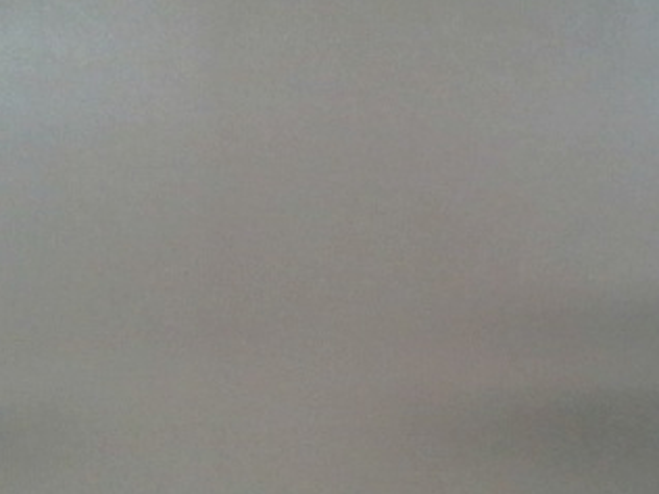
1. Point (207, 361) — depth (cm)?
57
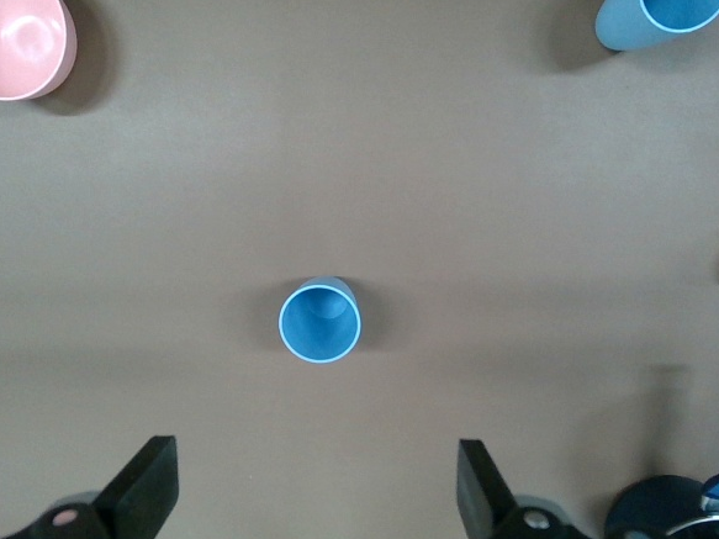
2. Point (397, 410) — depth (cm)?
59
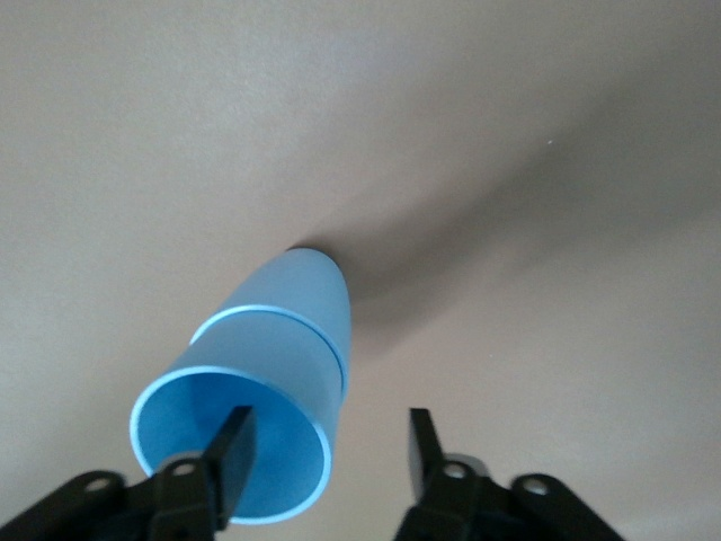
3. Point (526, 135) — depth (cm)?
26
